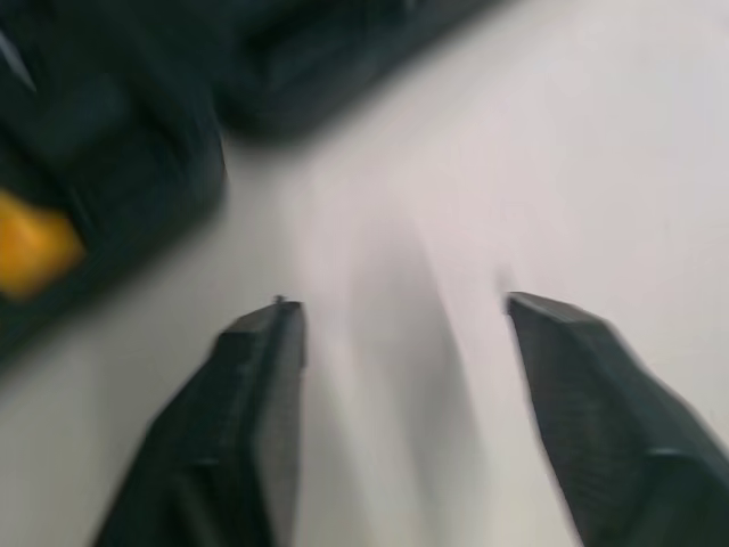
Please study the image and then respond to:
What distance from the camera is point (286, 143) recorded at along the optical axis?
0.456 ft

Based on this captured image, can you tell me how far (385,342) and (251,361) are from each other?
0.202 feet

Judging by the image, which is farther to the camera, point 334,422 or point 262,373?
point 334,422

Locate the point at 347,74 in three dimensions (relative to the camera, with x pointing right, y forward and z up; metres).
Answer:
(-0.005, 0.139, 0.063)

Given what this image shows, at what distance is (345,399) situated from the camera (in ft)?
0.39

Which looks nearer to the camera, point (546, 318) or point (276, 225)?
point (546, 318)

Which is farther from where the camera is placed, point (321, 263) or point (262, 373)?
point (321, 263)

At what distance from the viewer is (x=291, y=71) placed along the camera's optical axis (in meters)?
0.13

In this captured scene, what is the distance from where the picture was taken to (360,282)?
13.0 centimetres

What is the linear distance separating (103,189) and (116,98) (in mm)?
26

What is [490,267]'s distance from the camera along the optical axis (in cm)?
13.3

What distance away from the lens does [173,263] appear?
12.2 centimetres

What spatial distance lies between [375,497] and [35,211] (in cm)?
10.4

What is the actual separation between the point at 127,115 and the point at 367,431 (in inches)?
4.09

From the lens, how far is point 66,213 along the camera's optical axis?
0.349 feet

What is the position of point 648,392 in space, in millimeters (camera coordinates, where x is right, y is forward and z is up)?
(40, 62, -16)

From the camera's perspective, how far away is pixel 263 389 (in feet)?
0.21

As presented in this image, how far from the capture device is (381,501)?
0.11 meters

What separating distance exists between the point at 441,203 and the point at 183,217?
7.6cm

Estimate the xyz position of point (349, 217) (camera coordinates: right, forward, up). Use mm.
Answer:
(-5, 136, 18)

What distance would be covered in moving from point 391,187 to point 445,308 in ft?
0.14
